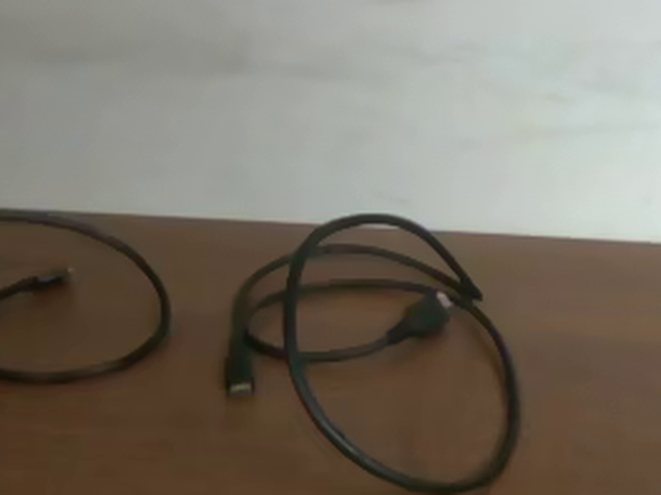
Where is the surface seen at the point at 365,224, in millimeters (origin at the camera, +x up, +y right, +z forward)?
(17, 29, 639)

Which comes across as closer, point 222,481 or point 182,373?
point 222,481

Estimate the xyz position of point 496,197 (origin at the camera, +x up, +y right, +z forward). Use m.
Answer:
(0.037, 0.126, 0.614)

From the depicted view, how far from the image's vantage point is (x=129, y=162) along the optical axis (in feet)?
2.135

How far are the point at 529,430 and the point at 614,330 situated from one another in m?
0.124

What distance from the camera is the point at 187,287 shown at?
547 millimetres

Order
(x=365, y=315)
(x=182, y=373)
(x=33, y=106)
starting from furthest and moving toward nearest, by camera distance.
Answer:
(x=33, y=106)
(x=365, y=315)
(x=182, y=373)

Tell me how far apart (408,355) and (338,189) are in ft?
0.655

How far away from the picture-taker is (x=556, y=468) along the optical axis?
0.371 m

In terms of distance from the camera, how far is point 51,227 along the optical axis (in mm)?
643

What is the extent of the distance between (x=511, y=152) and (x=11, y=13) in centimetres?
37.0

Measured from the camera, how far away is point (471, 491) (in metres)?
0.361

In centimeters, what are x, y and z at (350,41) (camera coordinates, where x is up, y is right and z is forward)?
(14.2, 1.6, 58.7)

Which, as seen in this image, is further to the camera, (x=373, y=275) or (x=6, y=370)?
(x=373, y=275)

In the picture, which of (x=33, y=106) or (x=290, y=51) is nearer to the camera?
(x=290, y=51)

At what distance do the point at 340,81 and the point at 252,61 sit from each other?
6.4 cm

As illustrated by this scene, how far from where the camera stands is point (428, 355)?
1.528 feet

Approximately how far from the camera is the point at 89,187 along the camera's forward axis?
0.666m

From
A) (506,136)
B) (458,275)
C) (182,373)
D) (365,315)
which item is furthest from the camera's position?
(506,136)

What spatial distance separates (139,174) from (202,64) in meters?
0.103

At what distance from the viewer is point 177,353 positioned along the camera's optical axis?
0.475m

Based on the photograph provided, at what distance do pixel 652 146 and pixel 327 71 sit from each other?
0.784 feet

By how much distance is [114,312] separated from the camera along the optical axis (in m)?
0.520
